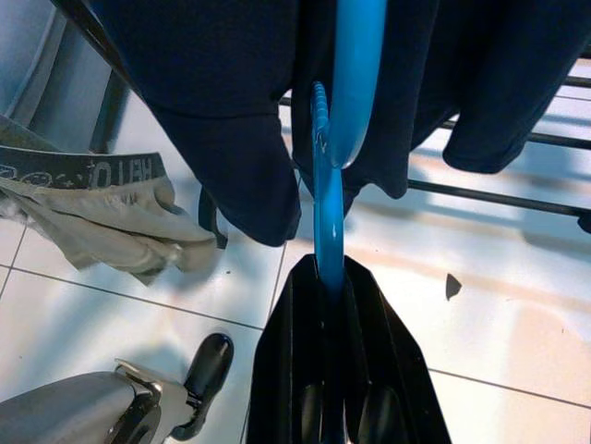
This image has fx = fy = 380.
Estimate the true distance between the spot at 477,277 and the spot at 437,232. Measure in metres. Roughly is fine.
0.10
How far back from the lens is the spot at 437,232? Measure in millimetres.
674
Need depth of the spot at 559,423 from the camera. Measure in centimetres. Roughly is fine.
60
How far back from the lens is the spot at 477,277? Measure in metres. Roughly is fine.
0.65
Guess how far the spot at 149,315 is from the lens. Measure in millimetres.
698
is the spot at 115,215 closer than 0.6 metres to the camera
Yes.
